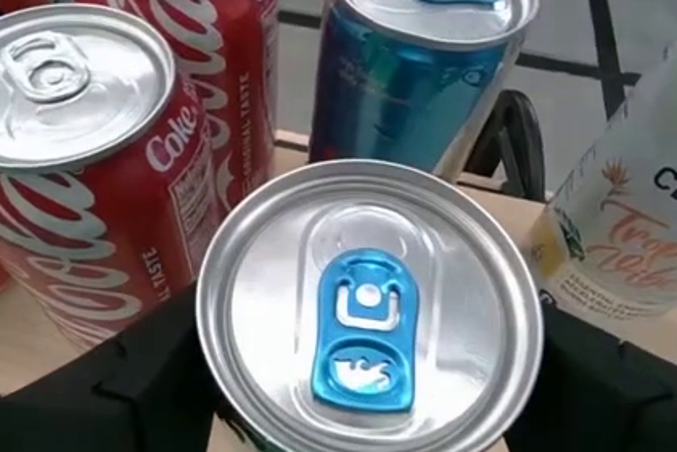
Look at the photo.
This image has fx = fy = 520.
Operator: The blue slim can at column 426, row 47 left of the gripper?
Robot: No
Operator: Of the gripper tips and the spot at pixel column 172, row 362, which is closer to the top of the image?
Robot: The gripper tips are closer to the top edge than the spot at pixel column 172, row 362.
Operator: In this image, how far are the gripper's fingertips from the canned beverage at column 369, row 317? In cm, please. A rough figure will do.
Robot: Close to 3 centimetres.
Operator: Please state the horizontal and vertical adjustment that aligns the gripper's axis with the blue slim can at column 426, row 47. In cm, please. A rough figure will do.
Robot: Move 2 centimetres right and 5 centimetres up.
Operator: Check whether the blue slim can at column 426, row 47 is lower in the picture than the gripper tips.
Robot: No.
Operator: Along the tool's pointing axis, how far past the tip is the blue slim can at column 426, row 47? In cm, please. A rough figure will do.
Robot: About 3 centimetres, forward only.
